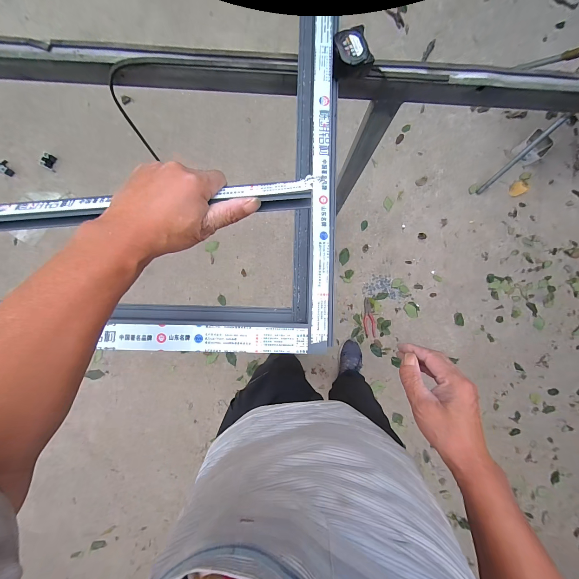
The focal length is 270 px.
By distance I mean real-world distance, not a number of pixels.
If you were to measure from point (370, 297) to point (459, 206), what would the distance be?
65.5 centimetres

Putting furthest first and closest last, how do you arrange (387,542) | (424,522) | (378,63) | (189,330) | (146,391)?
(146,391), (378,63), (189,330), (424,522), (387,542)

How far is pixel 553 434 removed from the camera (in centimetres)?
139.8

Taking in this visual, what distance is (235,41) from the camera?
132.5 centimetres

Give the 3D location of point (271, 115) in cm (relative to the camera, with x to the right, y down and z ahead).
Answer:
(-8.8, -85.0, 131.4)

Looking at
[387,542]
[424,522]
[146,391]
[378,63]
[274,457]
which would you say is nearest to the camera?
[387,542]

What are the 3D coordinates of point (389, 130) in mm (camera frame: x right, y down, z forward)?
(515, -817, 1381)

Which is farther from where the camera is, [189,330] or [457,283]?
[457,283]

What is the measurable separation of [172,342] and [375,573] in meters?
0.33

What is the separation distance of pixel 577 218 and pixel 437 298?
877 mm

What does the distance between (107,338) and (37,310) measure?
0.19 m

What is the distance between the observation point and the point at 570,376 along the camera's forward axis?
139.4 cm

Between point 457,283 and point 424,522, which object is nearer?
point 424,522

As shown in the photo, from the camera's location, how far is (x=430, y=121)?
1354 mm

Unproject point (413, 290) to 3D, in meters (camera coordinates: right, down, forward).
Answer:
(0.624, 0.004, 1.351)

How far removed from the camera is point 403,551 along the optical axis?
0.652ft

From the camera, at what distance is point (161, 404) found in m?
1.28

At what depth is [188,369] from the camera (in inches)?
50.70

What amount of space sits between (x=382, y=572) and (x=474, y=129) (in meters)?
1.79

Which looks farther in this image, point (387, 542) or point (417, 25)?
point (417, 25)

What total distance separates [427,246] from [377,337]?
1.709 ft

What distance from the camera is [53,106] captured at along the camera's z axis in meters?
1.28

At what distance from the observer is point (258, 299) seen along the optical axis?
4.323 ft
